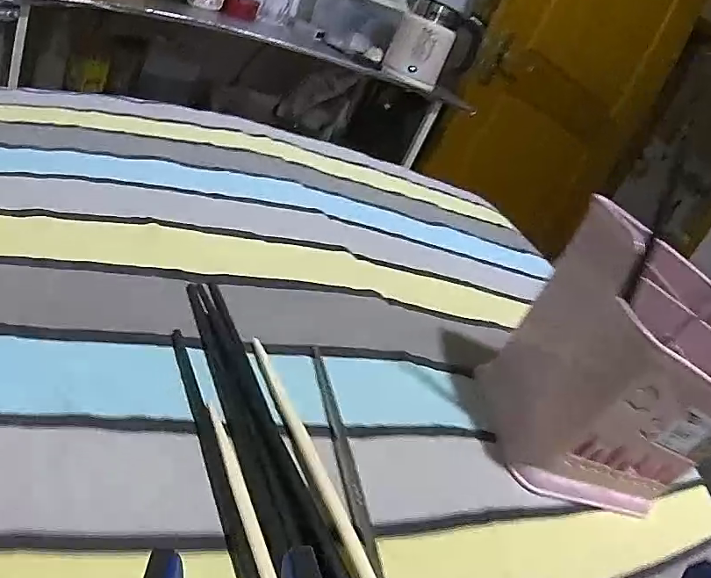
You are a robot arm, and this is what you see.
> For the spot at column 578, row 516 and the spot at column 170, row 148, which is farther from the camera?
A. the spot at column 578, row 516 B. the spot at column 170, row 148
B
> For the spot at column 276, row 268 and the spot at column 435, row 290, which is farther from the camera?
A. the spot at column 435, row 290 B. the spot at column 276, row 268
A
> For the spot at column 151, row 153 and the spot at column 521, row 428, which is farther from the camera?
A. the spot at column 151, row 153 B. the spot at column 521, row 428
A
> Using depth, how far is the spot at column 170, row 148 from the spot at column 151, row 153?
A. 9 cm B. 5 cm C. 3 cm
C
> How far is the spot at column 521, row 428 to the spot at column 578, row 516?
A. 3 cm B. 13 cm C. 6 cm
C
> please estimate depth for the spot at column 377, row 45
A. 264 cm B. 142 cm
B
